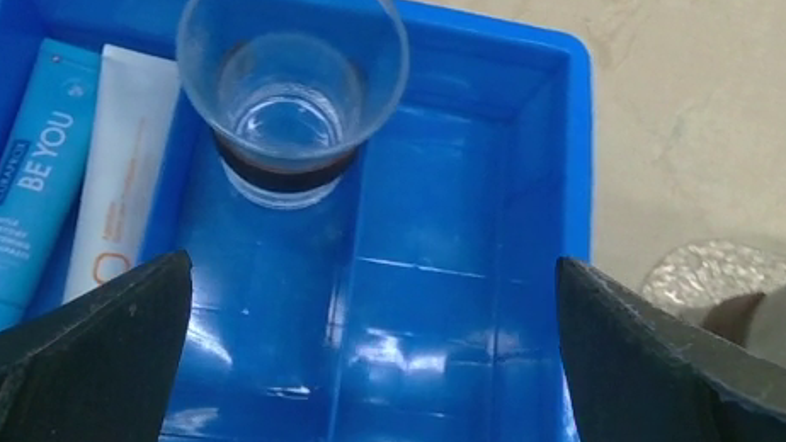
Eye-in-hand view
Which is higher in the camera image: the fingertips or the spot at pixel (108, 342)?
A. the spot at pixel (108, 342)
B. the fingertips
B.
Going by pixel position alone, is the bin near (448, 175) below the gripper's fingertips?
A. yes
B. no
B.
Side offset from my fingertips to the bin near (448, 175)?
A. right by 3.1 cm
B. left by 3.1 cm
A.
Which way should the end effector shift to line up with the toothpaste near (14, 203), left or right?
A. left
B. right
A.
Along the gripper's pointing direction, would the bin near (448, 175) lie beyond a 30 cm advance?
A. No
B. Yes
A.
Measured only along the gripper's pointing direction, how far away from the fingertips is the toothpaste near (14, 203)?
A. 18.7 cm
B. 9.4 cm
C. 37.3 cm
B.
